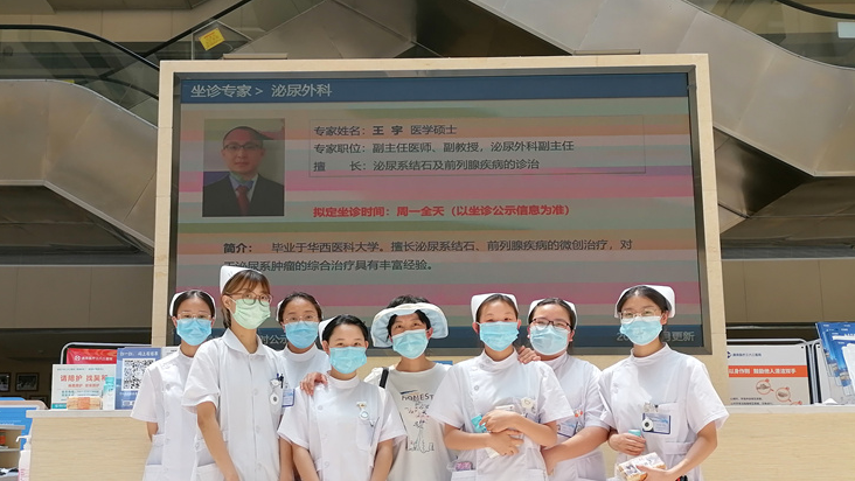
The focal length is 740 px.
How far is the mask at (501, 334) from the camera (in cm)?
270.0
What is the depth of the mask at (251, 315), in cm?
270.0
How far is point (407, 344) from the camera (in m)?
2.94
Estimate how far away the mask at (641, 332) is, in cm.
263.0
